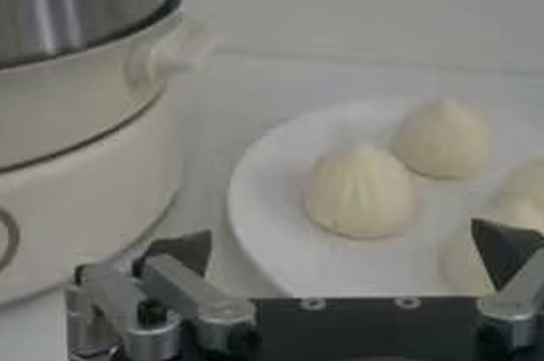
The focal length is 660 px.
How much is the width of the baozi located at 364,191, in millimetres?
77 millimetres or so.
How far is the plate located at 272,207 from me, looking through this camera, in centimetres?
Close to 46.4 centimetres.
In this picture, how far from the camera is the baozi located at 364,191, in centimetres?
I'd estimate 45.2 centimetres.
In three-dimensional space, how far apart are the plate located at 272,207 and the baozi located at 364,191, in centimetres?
The distance is about 6.6 centimetres.
